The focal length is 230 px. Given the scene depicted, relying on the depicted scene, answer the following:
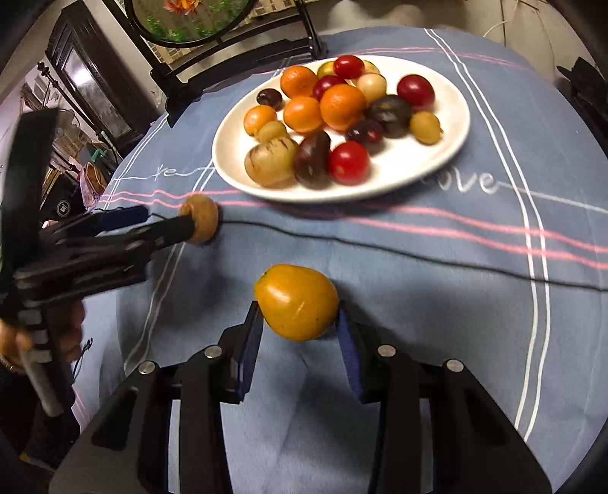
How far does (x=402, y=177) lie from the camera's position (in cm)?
12.3

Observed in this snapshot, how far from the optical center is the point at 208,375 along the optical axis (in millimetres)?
63

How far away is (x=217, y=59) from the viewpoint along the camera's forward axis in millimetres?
866

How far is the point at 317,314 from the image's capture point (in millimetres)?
102

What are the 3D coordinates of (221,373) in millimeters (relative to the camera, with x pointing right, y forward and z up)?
(-27, 69, -43)

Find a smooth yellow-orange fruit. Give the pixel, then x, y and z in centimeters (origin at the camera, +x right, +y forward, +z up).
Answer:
[296, 302], at (-0.2, 10.1, -2.4)

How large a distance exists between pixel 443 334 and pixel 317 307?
7.6cm

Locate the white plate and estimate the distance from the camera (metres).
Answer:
[383, 182], 0.126 metres

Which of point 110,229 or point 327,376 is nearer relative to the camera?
point 327,376

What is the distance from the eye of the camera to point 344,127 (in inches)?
7.22

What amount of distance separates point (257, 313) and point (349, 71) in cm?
23.6

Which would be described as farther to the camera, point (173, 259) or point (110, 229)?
point (173, 259)

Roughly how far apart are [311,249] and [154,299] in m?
0.163

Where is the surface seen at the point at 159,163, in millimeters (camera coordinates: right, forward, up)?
(-240, 325, 143)

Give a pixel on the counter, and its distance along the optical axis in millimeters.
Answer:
(418, 342), 111 millimeters

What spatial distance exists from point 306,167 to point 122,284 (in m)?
0.135

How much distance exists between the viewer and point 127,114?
100.9 centimetres

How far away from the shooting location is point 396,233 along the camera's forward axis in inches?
5.66

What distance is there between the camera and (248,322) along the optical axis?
96 mm

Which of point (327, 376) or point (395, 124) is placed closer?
point (327, 376)
